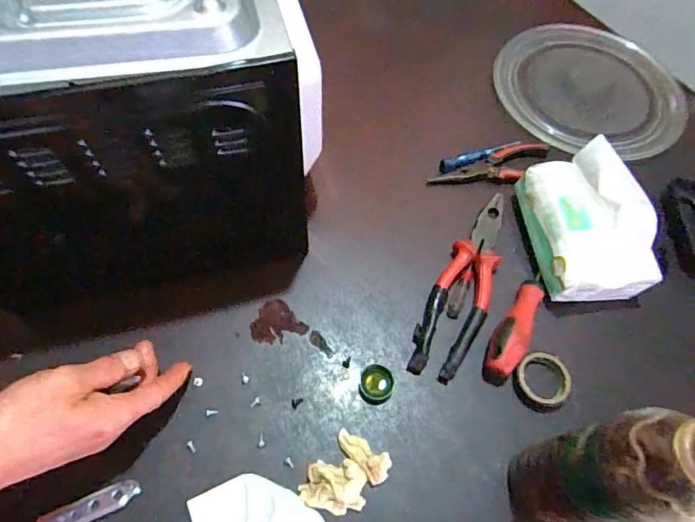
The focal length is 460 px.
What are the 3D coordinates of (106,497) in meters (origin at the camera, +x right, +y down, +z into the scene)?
(-0.193, 0.189, 0.371)

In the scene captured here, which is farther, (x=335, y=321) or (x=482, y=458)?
(x=335, y=321)

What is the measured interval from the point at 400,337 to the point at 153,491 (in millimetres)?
252

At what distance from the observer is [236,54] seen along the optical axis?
0.280 metres

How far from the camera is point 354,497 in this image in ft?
1.230

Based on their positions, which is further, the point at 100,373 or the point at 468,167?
the point at 468,167

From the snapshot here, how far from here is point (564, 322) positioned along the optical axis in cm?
47.5

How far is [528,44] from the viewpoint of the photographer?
2.195 feet

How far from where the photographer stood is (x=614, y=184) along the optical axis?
45.0cm

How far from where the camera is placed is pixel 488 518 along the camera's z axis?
389 millimetres

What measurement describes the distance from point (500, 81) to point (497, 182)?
172 mm

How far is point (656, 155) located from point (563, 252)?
0.819 ft

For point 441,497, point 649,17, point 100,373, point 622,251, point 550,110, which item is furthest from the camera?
point 649,17

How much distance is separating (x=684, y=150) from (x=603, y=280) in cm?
27.2

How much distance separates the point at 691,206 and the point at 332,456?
49.9cm

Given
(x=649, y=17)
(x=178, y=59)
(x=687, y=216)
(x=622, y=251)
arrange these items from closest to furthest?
(x=178, y=59) → (x=622, y=251) → (x=687, y=216) → (x=649, y=17)

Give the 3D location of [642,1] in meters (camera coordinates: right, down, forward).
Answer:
(0.705, -0.621, 1.111)

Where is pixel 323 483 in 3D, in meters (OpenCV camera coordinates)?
(-0.019, 0.177, 0.370)

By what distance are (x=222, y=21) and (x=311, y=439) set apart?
32.7 cm

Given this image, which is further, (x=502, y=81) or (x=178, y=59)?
(x=502, y=81)

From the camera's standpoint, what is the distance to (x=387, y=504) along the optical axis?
38.5cm

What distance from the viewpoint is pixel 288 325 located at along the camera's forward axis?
45.6 centimetres

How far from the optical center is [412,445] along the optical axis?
0.408 m
